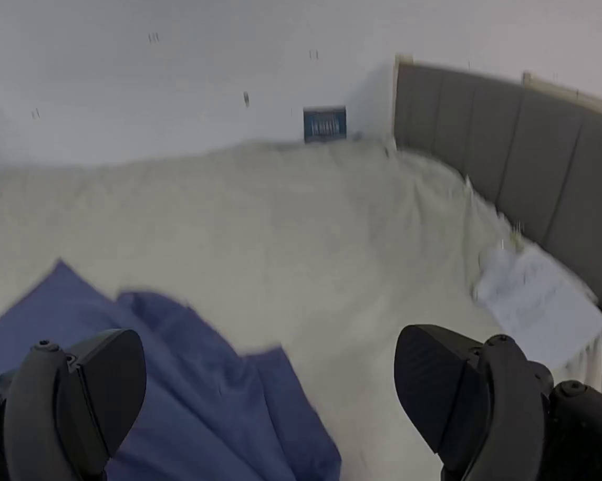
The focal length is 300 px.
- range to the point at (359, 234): 65.4 cm
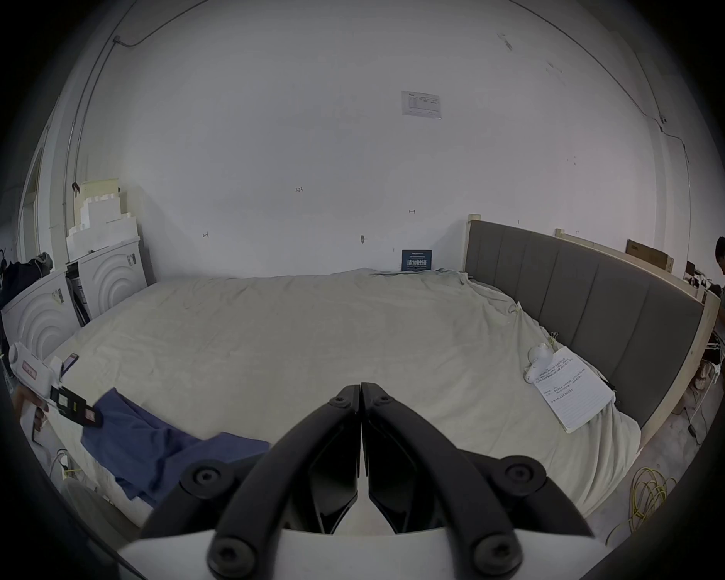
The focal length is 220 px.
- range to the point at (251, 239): 116.5 cm
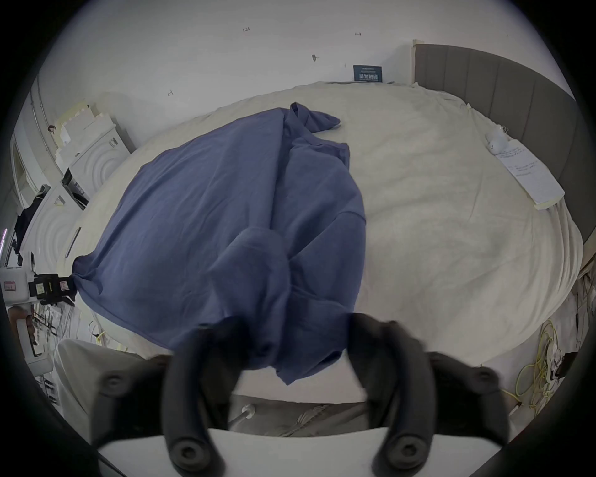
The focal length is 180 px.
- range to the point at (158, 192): 29.4 cm
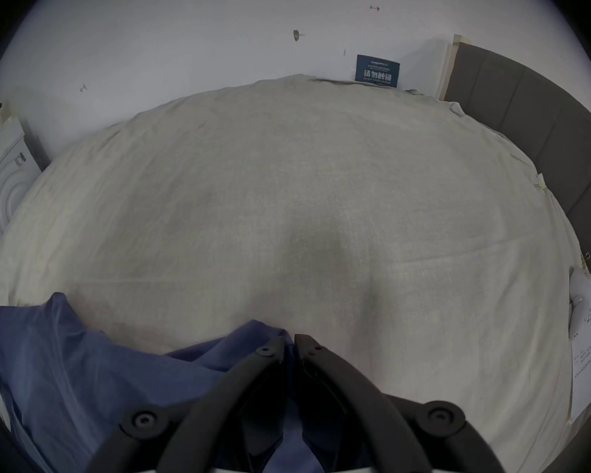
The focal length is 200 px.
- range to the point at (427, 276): 14.8 cm
